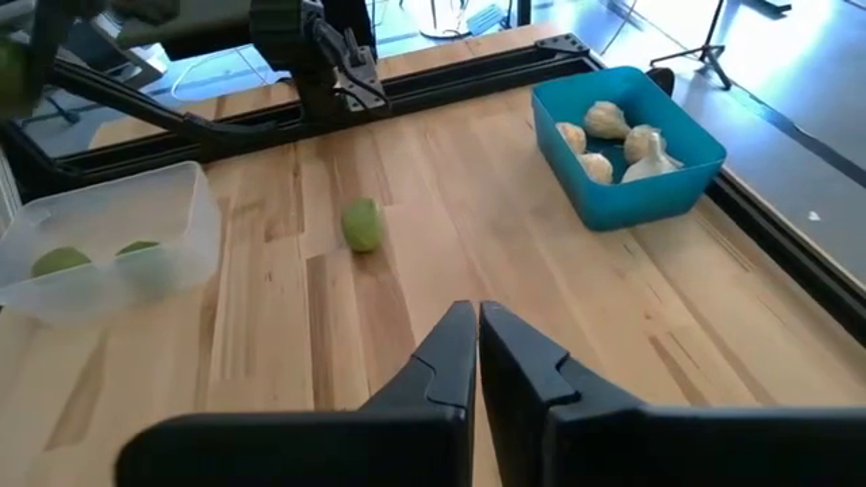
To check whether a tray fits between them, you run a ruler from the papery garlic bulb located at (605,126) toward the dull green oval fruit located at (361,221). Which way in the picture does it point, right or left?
Left.
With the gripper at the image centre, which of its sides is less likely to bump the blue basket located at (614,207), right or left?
Left.
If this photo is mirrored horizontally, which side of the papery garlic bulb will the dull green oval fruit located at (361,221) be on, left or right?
Right.
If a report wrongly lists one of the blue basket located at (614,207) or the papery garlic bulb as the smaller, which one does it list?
The blue basket.
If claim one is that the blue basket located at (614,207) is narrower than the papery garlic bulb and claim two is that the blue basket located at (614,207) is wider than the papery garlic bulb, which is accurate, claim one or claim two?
Claim two.
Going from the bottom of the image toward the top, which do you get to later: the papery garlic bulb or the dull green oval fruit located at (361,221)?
The papery garlic bulb.
